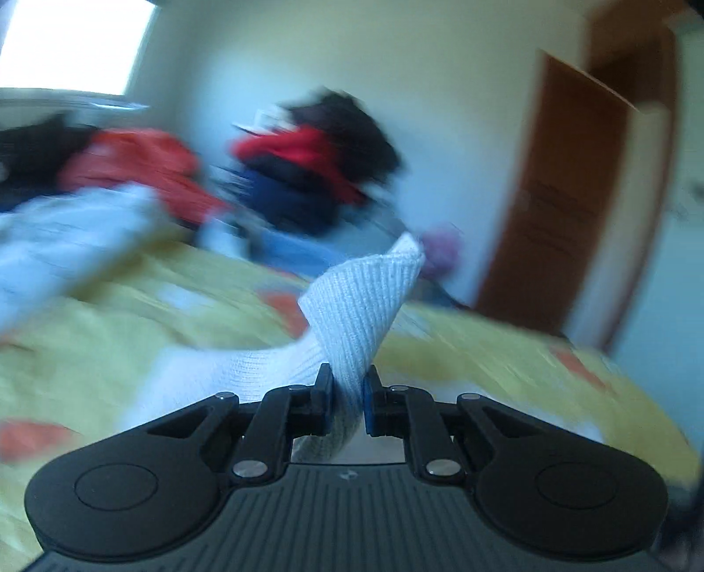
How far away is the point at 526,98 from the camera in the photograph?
5.596 ft

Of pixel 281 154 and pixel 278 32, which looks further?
pixel 278 32

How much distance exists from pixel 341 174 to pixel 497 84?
1326 mm

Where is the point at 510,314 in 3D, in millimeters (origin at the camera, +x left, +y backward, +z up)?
(-1198, -2192, -165)

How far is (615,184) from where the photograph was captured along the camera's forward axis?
173.0cm

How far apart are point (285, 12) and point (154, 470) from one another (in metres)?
2.672

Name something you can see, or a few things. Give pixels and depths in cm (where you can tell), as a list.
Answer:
- white sweater (365,299)
- bedspread (506,365): 45.0 cm

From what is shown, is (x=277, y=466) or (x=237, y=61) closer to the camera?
(x=277, y=466)

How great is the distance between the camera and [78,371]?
21.4 cm

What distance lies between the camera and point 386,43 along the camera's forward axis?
1726 millimetres

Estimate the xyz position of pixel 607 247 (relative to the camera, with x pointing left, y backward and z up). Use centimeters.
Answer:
(-194.4, -186.3, 33.4)

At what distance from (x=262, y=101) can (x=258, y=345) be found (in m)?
2.169

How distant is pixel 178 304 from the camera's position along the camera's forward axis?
0.356 metres

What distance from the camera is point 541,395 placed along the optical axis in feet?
1.298

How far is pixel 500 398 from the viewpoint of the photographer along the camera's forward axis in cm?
37.3

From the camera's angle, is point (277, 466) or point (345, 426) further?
point (345, 426)

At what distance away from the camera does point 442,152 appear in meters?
1.932

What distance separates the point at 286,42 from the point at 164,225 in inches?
81.91
